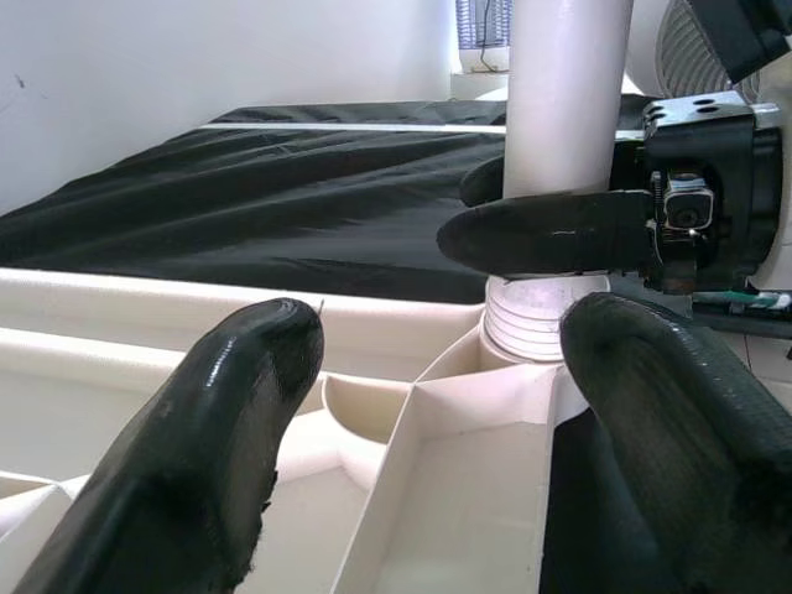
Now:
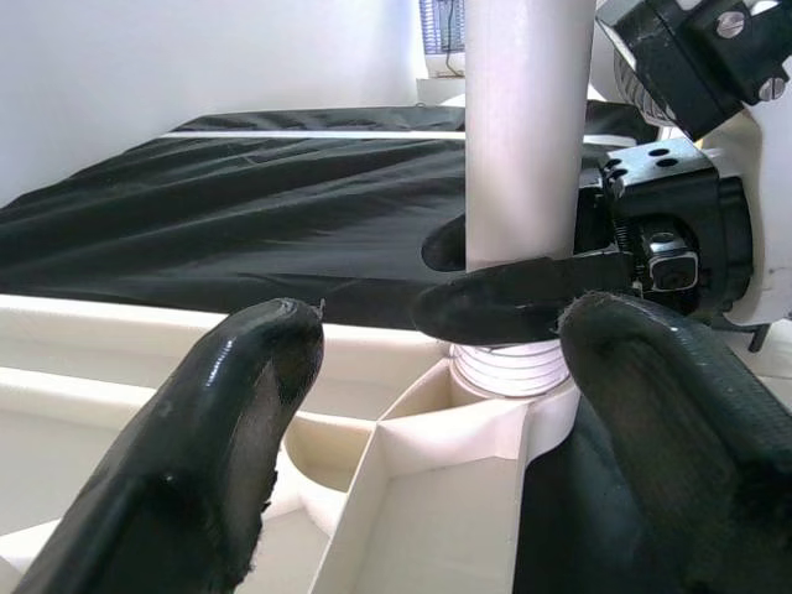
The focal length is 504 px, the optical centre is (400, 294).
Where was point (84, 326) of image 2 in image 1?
[131, 302]
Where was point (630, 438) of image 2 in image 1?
on the gripper
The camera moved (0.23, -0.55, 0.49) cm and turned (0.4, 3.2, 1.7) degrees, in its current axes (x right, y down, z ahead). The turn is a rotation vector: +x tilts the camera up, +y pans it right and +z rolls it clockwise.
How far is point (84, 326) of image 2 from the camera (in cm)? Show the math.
In image 1: (131, 302)
Lens distortion: small
With the camera's turn undone = (131, 302) rotated by (-0.4, -3.2, -1.7) degrees = (94, 314)
Disparity in y = 314 - 326 = -12 px
Pixels from centre = 314 - 294 = 20 px
Depth = (focal length * move down - pixels from centre * move ahead) / disparity = (504 * (-0.55) - 20 * 0.49) / (-12) = (-277.2 - 9.8) / (-12) = -287 / (-12) = 23.9 cm
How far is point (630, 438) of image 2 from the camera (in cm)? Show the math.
In image 1: it moves with the camera, so can't triangulate
Estimated depth: about 7.9 cm
